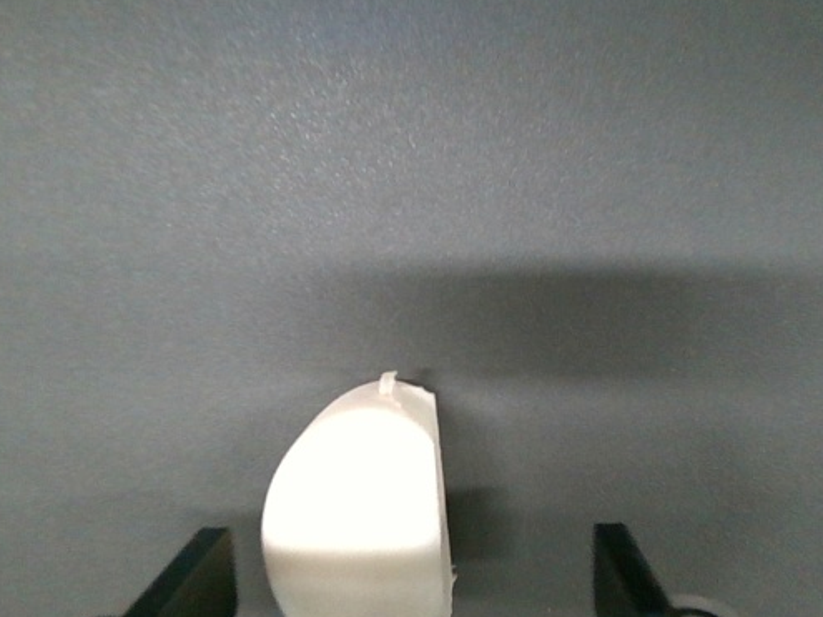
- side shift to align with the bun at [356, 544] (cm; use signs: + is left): 1.1
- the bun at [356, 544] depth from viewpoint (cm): 13.9
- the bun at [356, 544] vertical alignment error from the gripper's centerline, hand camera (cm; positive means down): -1.7
